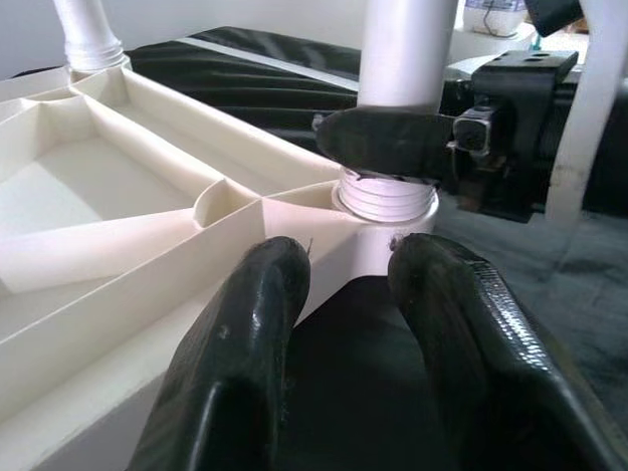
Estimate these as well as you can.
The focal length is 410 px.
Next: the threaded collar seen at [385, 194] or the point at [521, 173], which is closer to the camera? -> It's the point at [521, 173].
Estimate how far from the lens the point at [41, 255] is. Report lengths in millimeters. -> The depth is 192 mm.
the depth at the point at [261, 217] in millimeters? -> I'd estimate 204 mm.
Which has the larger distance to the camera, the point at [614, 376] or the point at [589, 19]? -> The point at [614, 376] is deeper.
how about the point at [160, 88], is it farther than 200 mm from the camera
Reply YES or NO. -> YES.
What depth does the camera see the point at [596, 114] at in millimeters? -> 115 mm, roughly.
